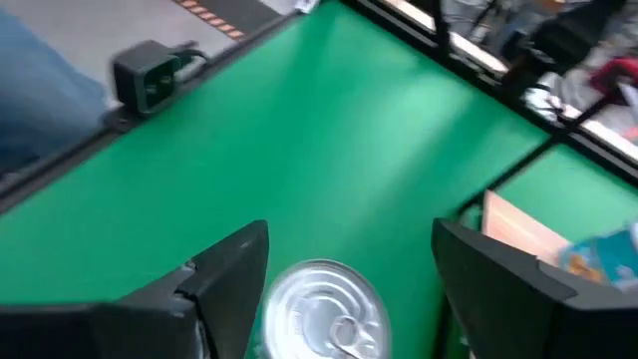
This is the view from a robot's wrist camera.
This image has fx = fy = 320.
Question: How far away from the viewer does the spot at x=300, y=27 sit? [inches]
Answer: Looks like 19.5 inches.

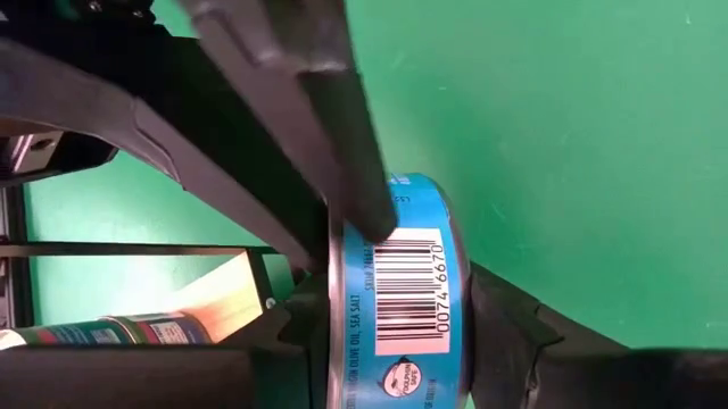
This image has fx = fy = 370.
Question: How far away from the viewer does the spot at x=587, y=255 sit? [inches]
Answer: Looks like 6.9 inches.

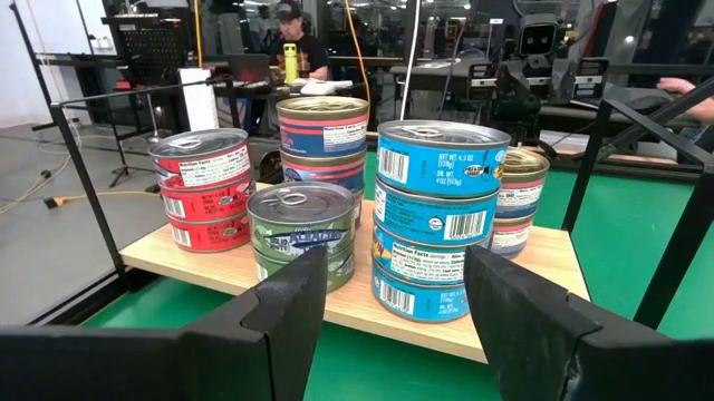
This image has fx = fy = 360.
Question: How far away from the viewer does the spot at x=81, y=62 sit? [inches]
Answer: Looks like 131.5 inches.

